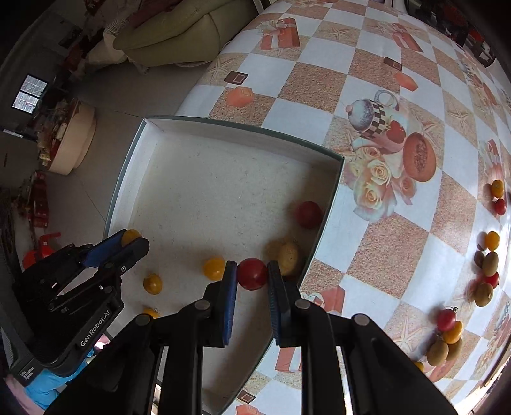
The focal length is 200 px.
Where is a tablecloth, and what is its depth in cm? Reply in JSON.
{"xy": [383, 191], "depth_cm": 14.0}
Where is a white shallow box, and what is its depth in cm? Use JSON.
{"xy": [224, 131], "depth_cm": 16.3}
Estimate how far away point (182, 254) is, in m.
0.185
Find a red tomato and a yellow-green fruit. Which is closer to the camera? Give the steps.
Red tomato: at (252, 273), depth ≈ 10.9 cm
Yellow-green fruit: at (288, 253), depth ≈ 13.7 cm
Compare the depths: 10.9 < 13.7
Closer to the camera: red tomato
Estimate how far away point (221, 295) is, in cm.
8.2
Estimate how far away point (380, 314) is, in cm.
13.0
